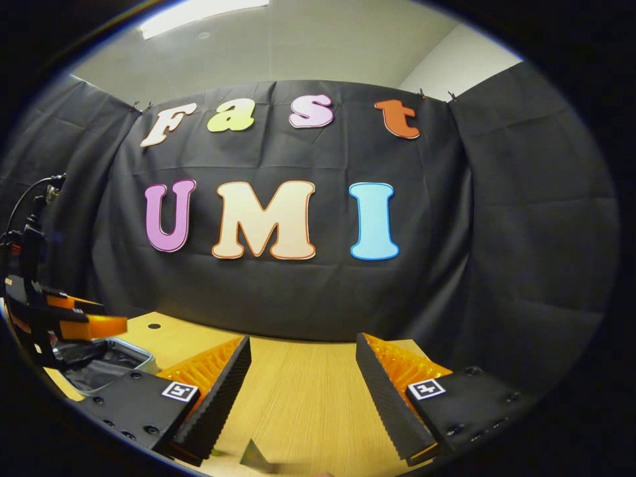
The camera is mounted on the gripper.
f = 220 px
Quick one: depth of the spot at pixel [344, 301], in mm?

Roughly 689mm.

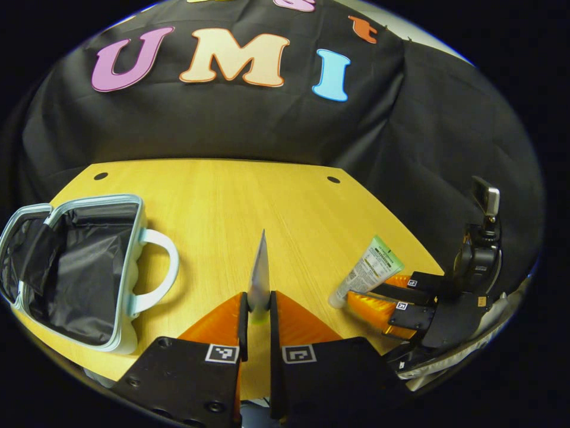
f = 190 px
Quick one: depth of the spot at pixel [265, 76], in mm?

Roughly 467mm.

